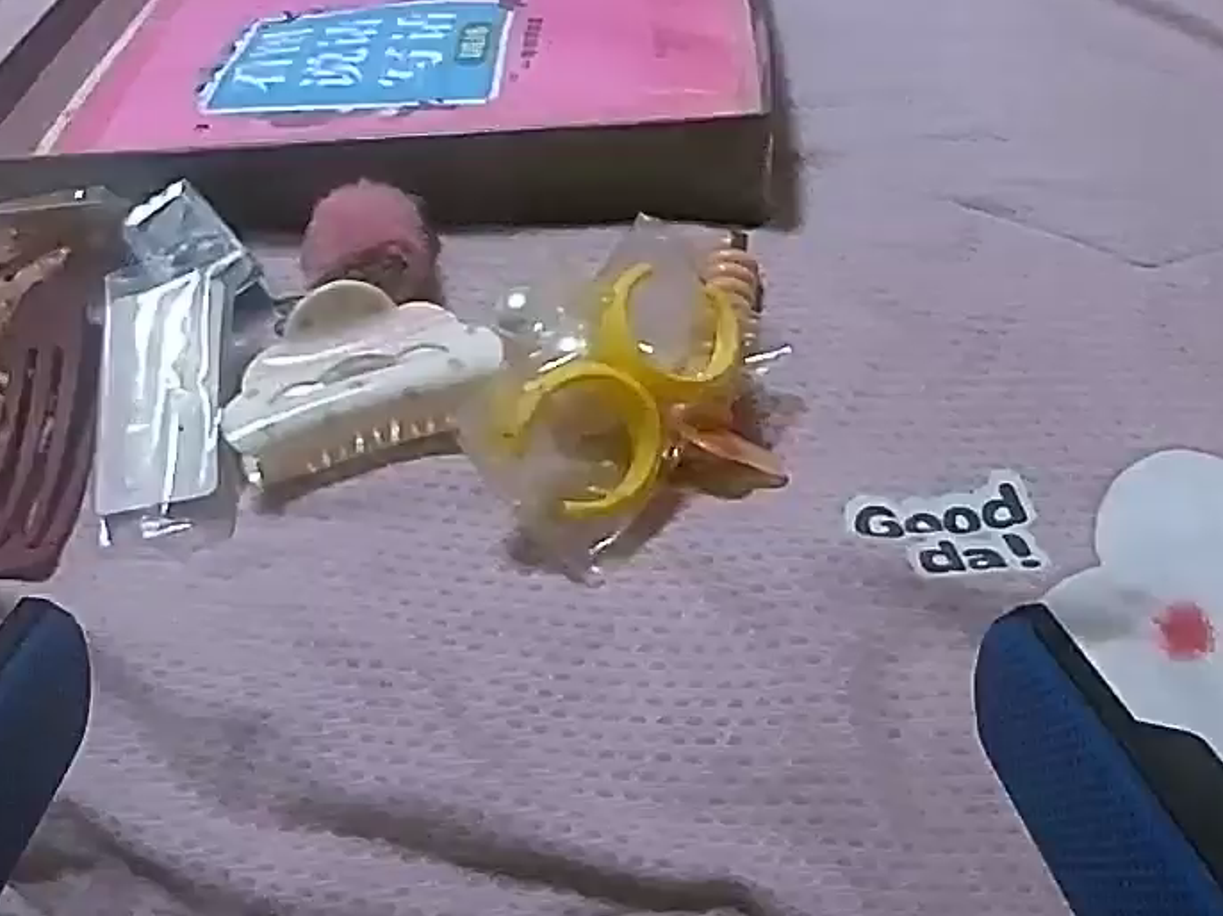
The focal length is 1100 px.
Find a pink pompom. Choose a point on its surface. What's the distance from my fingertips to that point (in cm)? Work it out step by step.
Where the fingertips would meet: pixel (542, 613), depth ≈ 12.9 cm
Pink pompom: pixel (368, 230), depth ≈ 31.5 cm
Ahead = object depth − fingertip depth = 31.5 − 12.9 = 18.6 cm
Right of the fingertips ≈ -4.9 cm
Down from the fingertips ≈ -6.0 cm
Straight-line distance = √(ahead² + right² + down²) = √(18.6² + (-4.9)² + (-6.0)²) = 20.1 cm
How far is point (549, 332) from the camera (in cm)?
28.9
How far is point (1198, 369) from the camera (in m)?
0.27
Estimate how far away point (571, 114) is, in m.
0.40
